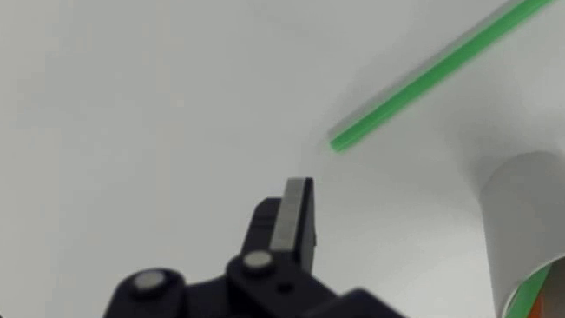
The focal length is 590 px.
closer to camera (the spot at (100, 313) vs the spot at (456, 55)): The spot at (456, 55).
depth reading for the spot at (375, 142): 14 inches.
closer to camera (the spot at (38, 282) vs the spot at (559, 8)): The spot at (559, 8).
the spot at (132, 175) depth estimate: 15 inches.
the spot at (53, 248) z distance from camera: 17 inches.
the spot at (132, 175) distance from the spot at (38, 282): 5 inches.
